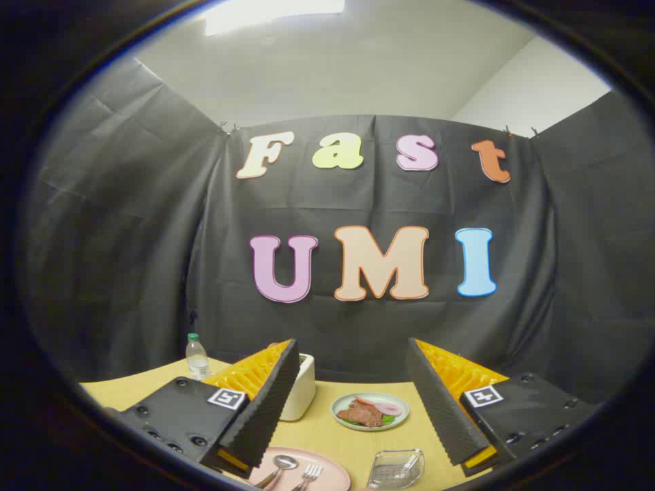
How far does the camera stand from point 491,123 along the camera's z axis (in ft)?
3.49

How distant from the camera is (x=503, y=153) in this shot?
0.73 m

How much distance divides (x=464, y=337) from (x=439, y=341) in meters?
0.10

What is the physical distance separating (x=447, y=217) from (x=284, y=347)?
800 mm

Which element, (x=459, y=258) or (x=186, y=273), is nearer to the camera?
(x=459, y=258)

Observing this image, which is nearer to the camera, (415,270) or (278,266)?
(415,270)

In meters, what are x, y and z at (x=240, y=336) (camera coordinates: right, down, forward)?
(-0.381, 0.430, 0.822)

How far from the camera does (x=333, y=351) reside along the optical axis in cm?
74.3

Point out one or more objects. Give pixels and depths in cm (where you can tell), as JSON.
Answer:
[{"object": "clear cutlery holder", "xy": [396, 468]}, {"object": "fork", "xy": [307, 473]}, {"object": "water bottle", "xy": [196, 356]}, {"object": "white container", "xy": [300, 388], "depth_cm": 42.6}, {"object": "table", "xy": [340, 436]}, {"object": "spoon", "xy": [280, 464]}]

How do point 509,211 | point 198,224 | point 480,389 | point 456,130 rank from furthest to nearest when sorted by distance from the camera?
point 198,224, point 456,130, point 509,211, point 480,389

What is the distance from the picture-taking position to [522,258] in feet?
1.97

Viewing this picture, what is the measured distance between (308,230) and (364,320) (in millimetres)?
434

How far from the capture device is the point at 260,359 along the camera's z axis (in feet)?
0.37

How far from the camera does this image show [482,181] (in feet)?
2.40

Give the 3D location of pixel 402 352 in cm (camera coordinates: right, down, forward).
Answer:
(25.8, 44.2, 68.5)

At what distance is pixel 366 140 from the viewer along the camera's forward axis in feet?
2.92

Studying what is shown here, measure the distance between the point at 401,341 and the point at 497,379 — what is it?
2.394ft

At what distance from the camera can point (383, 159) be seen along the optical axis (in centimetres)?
85.6
